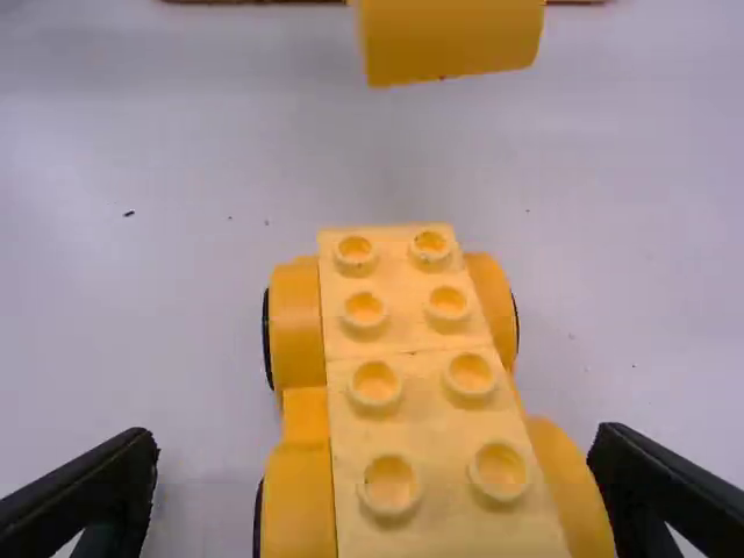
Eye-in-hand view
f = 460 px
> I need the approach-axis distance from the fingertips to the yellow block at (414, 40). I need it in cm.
1.9
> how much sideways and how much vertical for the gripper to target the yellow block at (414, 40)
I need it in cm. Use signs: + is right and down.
(+0.6, -7.7)
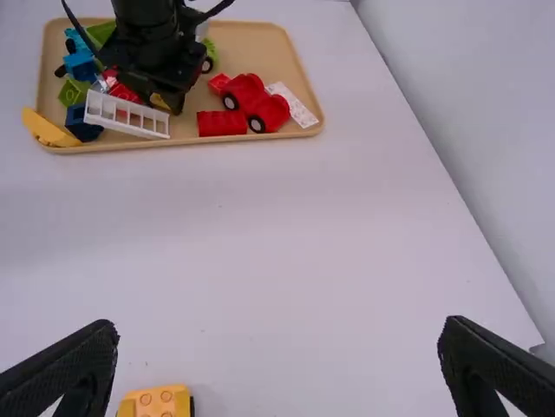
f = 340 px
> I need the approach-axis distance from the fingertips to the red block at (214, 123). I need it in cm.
38.1
